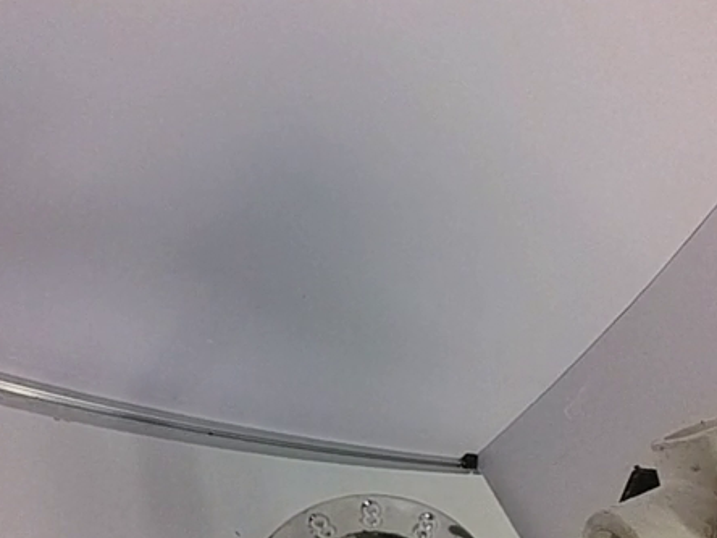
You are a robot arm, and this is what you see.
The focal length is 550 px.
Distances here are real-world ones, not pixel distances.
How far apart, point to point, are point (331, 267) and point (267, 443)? 23.2 centimetres.
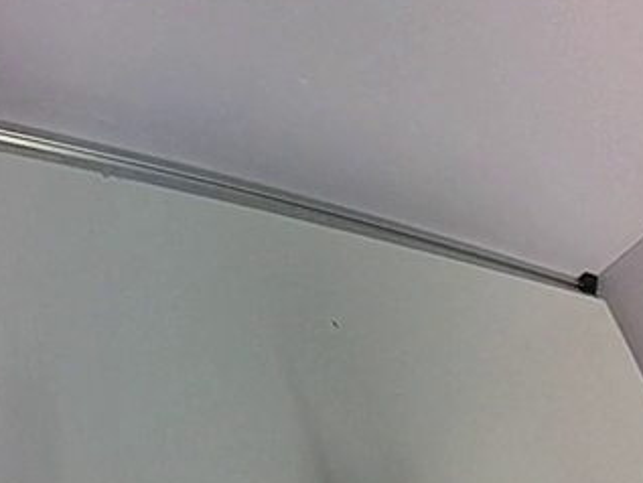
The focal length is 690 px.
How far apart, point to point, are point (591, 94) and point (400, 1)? 22.8 centimetres.
